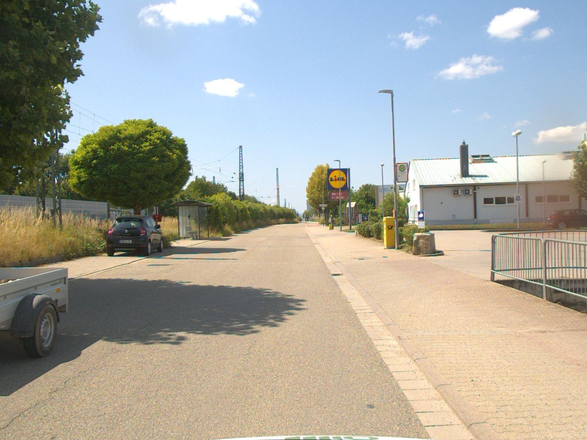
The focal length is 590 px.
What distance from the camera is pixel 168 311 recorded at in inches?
377

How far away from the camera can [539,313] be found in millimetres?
8705

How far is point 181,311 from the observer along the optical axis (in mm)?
9604

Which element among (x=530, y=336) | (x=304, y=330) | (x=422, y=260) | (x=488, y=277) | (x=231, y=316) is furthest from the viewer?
(x=422, y=260)

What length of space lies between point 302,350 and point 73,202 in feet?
225

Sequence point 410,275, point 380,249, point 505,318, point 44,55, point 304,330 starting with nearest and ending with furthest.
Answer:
point 304,330 → point 505,318 → point 44,55 → point 410,275 → point 380,249

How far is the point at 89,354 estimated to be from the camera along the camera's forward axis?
6634 mm

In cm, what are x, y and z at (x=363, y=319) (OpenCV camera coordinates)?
(103, 141, 876)

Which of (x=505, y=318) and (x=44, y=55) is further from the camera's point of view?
(x=44, y=55)

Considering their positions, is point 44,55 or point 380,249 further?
point 380,249

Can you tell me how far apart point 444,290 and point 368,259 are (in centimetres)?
831

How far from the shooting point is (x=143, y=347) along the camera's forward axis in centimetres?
697

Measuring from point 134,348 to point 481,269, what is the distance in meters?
10.8

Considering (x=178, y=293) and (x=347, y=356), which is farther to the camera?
(x=178, y=293)

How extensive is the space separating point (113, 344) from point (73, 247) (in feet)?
53.3

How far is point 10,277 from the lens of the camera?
7.72 metres

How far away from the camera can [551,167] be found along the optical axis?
61312 mm

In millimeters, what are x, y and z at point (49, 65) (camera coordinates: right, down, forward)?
(-4947, -2977, 12037)

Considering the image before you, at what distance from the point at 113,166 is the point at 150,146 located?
6.04ft

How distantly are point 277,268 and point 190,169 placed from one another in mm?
13533

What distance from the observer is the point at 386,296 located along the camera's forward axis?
10958 millimetres

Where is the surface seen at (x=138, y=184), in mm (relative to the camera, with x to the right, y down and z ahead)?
(-7005, -1545, 26823)

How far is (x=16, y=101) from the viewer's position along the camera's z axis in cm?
1320
